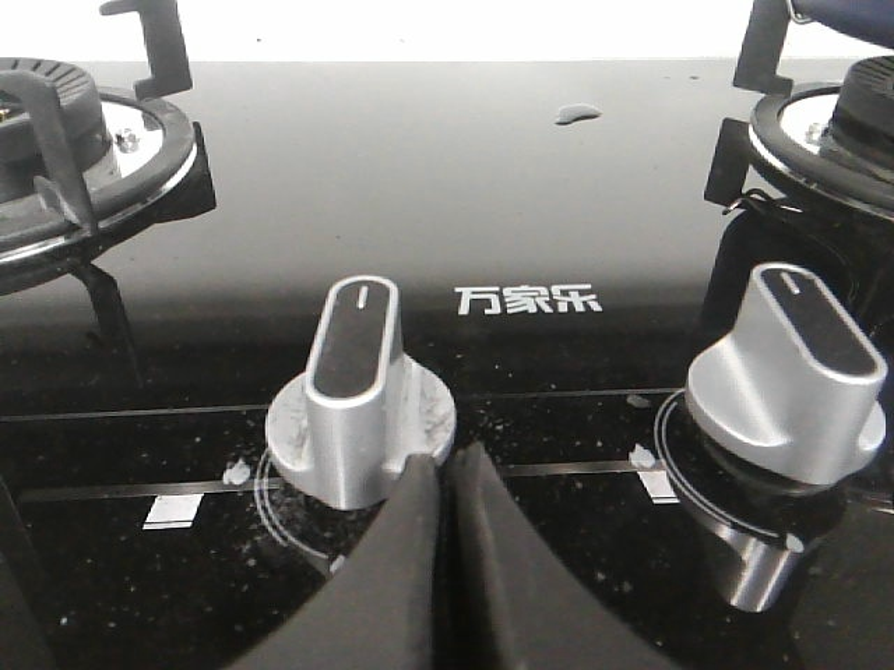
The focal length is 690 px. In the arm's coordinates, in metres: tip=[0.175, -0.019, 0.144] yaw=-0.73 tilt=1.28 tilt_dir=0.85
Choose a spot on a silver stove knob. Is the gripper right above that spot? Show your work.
Silver stove knob: pixel (365, 408)
Where the gripper would land: (445, 618)
Gap right in the picture ≈ -0.015 m
Gap up in the picture ≈ 0.019 m
Picture right, in the arm's axes = (cos(yaw), sin(yaw)) = (cos(-0.73), sin(-0.73)) = (0.745, -0.667)
Picture up, in the arm's axes = (-sin(yaw), cos(yaw)) = (0.667, 0.745)
Move = gap right × picture right + gap up × picture up = -0.015 × (0.745, -0.667) + 0.019 × (0.667, 0.745) = (0.001, 0.024) m
Target = tip + move = (0.175, -0.019) + (0.001, 0.024) = (0.176, 0.005) m
Length of the move = √(0.001² + 0.024²) = 0.024 m
Lined up (within 0.02 m)? 0.024 ≥ 0.02, so no
